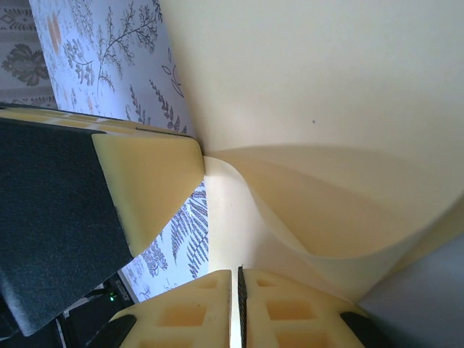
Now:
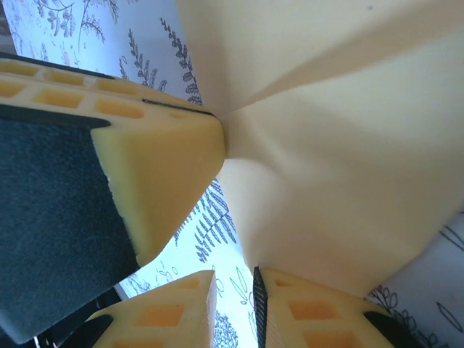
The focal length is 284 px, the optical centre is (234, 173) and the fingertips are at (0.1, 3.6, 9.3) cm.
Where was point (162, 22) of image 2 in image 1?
[150, 82]
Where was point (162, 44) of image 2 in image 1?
[152, 98]
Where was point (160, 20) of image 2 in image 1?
[149, 81]
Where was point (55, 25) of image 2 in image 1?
[80, 75]
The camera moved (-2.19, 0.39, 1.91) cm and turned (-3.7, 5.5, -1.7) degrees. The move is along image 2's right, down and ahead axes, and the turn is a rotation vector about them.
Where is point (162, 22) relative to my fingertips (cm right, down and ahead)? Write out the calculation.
In image 1: (150, 82)
Lens distortion: small
With the camera's turn undone = (150, 82) rotated by (3.7, -5.5, 1.7) degrees = (120, 55)
Parallax in x = 120 - 162 = -42 px
Pixels from centre = 120 - 234 = -114 px
Depth = (focal length · move right - pixels from centre · move ahead) / parallax = (284 · (-2.19) - (-114) · 1.91) / (-42) = (-621.96 - (-217.74)) / (-42) = -404.22 / (-42) = 9.6 cm
Right of the camera = (x - centre x) · depth / focal length = (162 - 234) · 9.6 / 284 = -2.4 cm
Down from the camera = (y - centre y) · depth / focal length = (22 - 173) · 9.6 / 284 = -5.1 cm
Offset = (right, down, depth) - fingertips = (-2.4, -5.1, 9.6) - (0.1, 3.6, 9.3) = (-2.5, -8.7, 0.3) cm
Between the fingers? no
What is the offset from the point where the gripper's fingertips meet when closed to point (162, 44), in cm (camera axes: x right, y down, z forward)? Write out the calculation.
In image 1: (152, 98)
Lens distortion: small
With the camera's turn undone = (152, 98) rotated by (3.7, -5.5, 1.7) degrees = (122, 72)
Parallax in x = 122 - 162 = -40 px
Pixels from centre = 122 - 234 = -112 px
Depth = (focal length · move right - pixels from centre · move ahead) / parallax = (284 · (-2.19) - (-112) · 1.91) / (-40) = (-621.96 - (-213.92)) / (-40) = -408.04 / (-40) = 10.2 cm
Right of the camera = (x - centre x) · depth / focal length = (162 - 234) · 10.2 / 284 = -2.6 cm
Down from the camera = (y - centre y) · depth / focal length = (44 - 173) · 10.2 / 284 = -4.6 cm
Offset = (right, down, depth) - fingertips = (-2.6, -4.6, 10.2) - (0.1, 3.6, 9.3) = (-2.7, -8.2, 0.9) cm
Between the fingers? no
